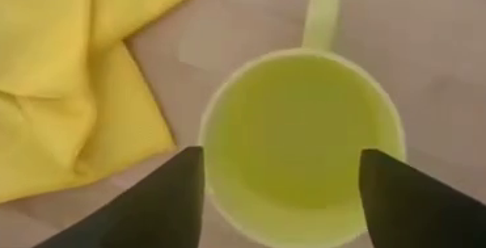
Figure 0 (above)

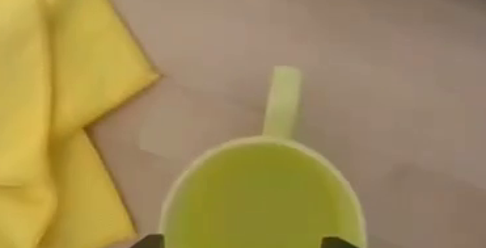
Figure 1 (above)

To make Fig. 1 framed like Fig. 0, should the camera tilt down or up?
down

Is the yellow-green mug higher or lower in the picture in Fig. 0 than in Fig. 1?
higher

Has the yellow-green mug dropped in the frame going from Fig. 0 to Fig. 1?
yes

